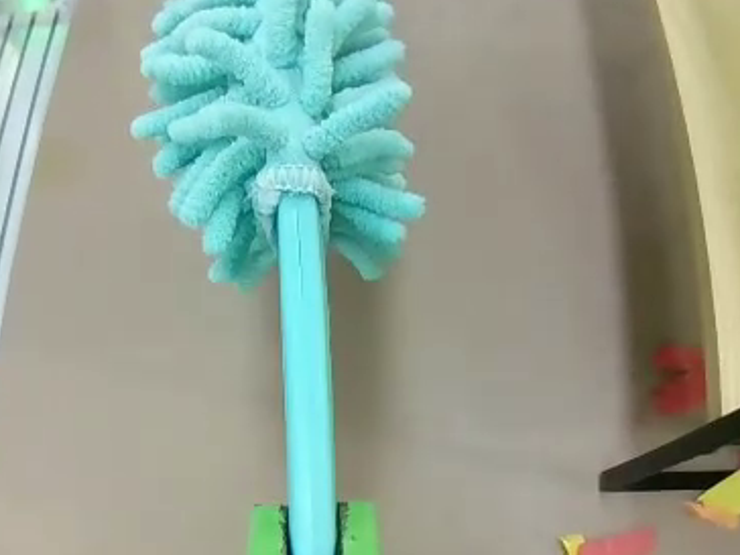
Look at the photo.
Q1. Can you tell how far point column 53, row 153 is from the camera in mm? Reply in plain English.
A1. The depth is 524 millimeters.

Q2. Not the pixel distance, the real one: how far is point column 472, row 444 from point column 405, row 383 in mm? Reply in plain English.
A2. Estimated: 52 millimeters.

Q3. Looking from the camera, how much further away is point column 59, row 336 than point column 472, row 444 in mm? Reply in plain English.
A3. 62 millimeters more distance.

Q4. Tell me the distance from the camera to point column 214, row 511. Report lengths in mm. Reply in plain English.
A4. Looks like 410 millimeters.

Q5. Would you say point column 114, row 234 or point column 405, row 383 is farther from the camera? Reply in plain English.
A5. Point column 114, row 234 is the more distant one.

Q6. Camera-to-point column 389, row 505 range in mm? Reply in plain English.
A6. The camera is 398 millimeters from point column 389, row 505.

Q7. Taking depth into account, what's the distance between point column 53, row 153 and point column 214, row 511 in mm? Reply in plain English.
A7. That's roughly 300 millimeters.

